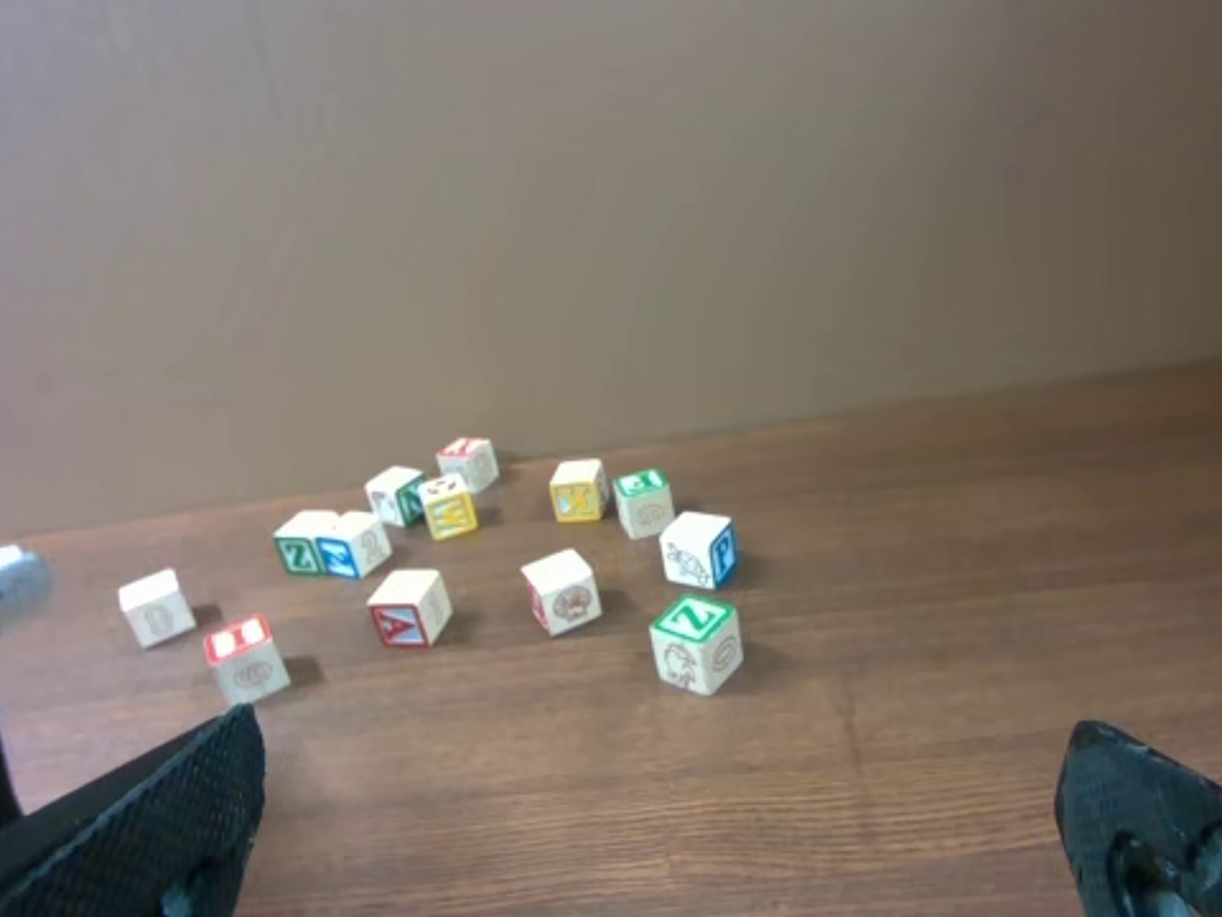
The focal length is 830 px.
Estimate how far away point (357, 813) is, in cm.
34.2
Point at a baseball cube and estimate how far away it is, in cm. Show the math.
Location: (696, 632)
Edges: (689, 594), (704, 692)
Size in the image = √((704 - 689)² + (692 - 594)²) = 99 px
True size ≈ 4.5 cm
Distance from the camera = focal length · true size / size in the image = 830 · 4.5 / 99 = 37.7 cm
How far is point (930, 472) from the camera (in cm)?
52.8
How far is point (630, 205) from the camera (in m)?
0.565
